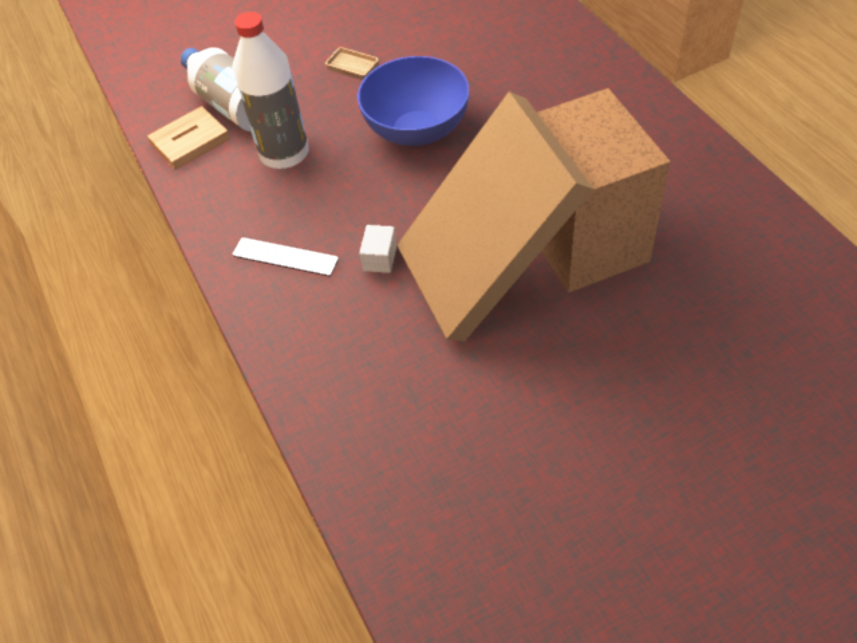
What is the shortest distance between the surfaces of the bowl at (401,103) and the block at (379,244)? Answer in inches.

About 5.2 inches.

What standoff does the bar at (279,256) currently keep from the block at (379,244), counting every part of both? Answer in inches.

About 1.3 inches.

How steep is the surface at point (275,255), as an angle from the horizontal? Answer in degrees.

About 2 degrees.

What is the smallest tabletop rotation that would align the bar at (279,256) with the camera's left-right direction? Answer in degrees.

About 17 degrees.

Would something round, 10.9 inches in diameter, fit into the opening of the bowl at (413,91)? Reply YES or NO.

NO.

